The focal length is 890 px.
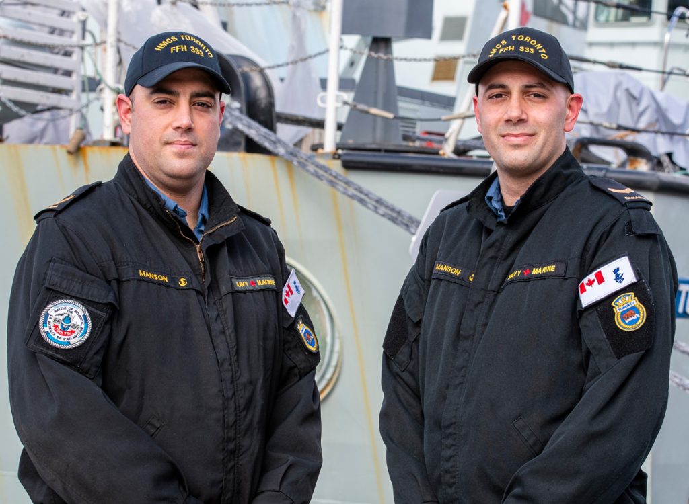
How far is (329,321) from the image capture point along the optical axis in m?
4.13

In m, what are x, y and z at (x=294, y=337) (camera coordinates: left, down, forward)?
(0.13, 0.23, 2.33)

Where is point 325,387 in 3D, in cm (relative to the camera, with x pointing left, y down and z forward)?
(9, 63, 412)

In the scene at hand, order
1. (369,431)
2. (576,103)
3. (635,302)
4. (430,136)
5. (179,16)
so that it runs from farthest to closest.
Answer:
(430,136) → (179,16) → (369,431) → (576,103) → (635,302)

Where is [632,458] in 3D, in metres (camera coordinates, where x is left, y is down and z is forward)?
(-0.59, 0.42, 1.82)

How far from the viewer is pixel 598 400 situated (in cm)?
181

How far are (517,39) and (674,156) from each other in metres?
5.19

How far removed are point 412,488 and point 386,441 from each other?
17 centimetres

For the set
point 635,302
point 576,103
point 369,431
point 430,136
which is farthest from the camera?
point 430,136

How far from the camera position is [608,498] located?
185 cm

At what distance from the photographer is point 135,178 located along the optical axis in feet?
7.07

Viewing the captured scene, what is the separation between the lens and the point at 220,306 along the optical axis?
214 cm

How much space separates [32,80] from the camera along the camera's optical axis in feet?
16.6

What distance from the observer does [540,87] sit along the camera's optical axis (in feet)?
6.93

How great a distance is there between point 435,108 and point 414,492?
6194 millimetres

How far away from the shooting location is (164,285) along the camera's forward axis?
207 cm

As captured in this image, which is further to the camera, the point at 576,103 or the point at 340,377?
the point at 340,377

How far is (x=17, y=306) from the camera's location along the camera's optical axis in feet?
6.48

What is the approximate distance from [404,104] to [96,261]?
610cm

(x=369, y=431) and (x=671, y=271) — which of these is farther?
(x=369, y=431)

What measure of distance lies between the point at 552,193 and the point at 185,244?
888 mm

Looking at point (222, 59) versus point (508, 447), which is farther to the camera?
point (222, 59)

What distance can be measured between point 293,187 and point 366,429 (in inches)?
46.1
